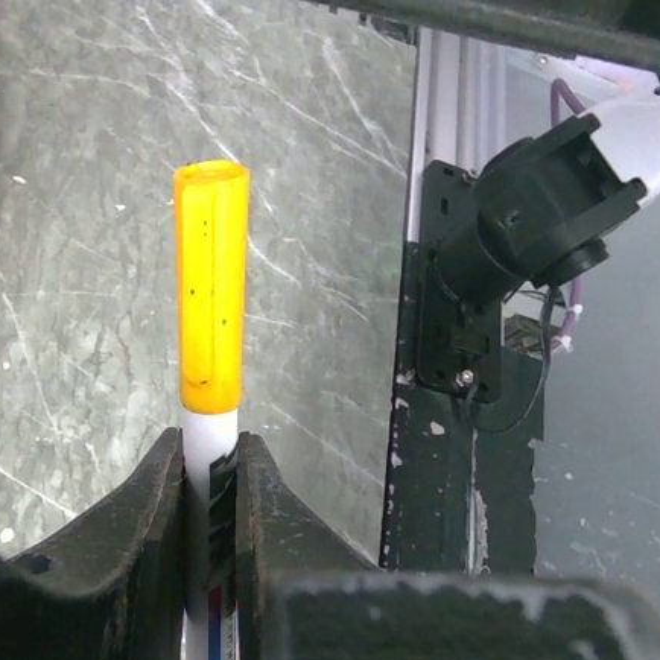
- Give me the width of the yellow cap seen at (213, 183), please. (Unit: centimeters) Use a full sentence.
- Edge to edge, the yellow cap seen at (213, 183) spans 1.0 cm.
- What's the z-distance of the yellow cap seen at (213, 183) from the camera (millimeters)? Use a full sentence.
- The z-distance from the camera to the yellow cap seen at (213, 183) is 98 mm.
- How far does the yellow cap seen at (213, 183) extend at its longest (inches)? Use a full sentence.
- The physical length of the yellow cap seen at (213, 183) comes to roughly 1.6 in.
